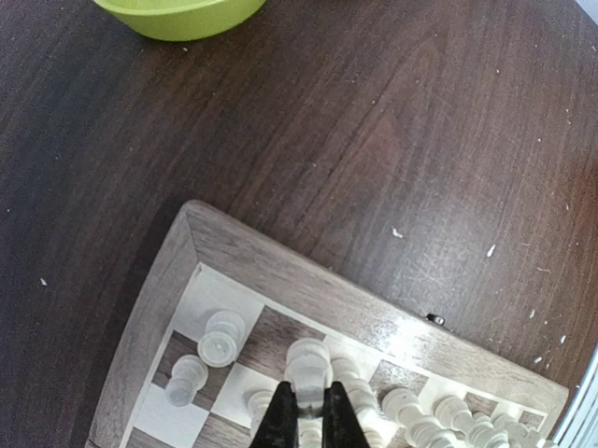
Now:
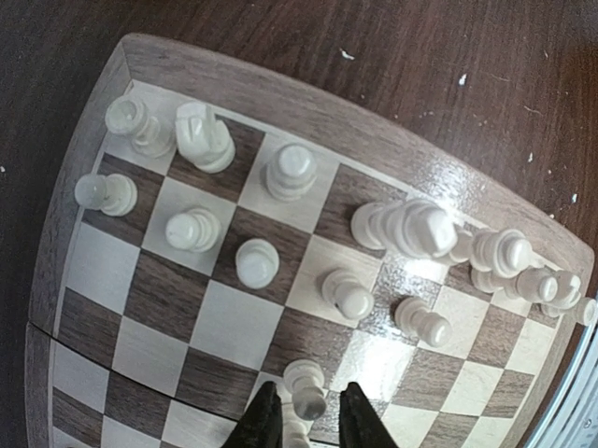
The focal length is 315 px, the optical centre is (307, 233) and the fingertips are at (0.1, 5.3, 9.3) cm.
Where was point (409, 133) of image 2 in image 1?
[438, 329]
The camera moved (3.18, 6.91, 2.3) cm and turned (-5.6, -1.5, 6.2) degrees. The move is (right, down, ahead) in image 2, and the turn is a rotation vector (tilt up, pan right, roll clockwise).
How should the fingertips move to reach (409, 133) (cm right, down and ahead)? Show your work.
In image 1: (438, 329)
Lens distortion: too large to triangulate
Estimated depth: about 12.2 cm
Right of the camera: about 4.2 cm
Down from the camera: about -4.2 cm
From the fingertips = (right, down, depth) - fingertips = (4.2, -4.2, 12.2) - (0.1, 5.3, 9.3) = (4.1, -9.5, 2.9) cm
Between the fingers? no
